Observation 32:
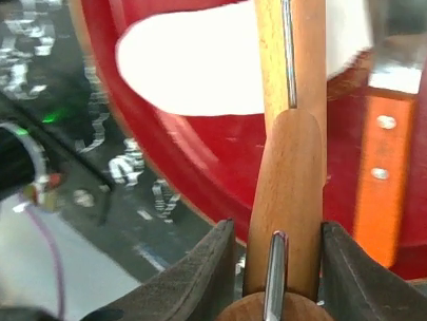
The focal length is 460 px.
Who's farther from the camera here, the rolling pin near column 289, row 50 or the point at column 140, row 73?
the point at column 140, row 73
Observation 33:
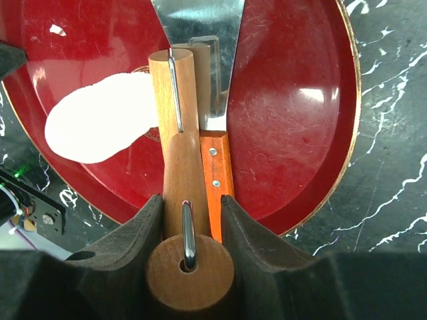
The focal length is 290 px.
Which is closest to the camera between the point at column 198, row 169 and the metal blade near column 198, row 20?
the point at column 198, row 169
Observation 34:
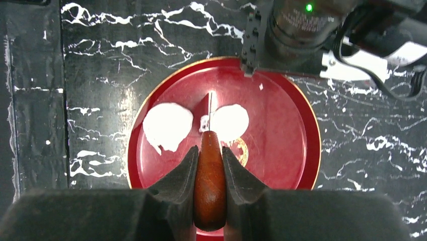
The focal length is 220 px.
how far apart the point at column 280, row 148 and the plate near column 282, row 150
around 5 mm
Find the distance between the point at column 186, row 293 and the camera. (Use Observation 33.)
around 83 mm
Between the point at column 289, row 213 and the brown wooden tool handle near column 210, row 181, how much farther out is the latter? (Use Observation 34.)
around 68 mm
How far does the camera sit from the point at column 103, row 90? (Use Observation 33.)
around 255 mm
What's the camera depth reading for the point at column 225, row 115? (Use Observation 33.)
around 228 mm
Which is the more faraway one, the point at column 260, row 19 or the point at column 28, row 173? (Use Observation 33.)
the point at column 28, row 173
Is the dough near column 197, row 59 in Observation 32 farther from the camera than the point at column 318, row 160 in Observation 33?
yep
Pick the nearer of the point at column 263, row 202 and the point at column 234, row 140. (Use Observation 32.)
the point at column 263, row 202
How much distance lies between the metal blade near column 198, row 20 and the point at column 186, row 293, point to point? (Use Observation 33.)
around 175 mm
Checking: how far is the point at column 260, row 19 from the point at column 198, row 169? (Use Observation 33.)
around 104 mm
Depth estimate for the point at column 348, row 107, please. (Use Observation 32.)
around 252 mm
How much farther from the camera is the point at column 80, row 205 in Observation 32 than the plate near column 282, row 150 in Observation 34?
123 mm
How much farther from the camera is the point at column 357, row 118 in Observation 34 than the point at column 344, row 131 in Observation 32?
127 mm
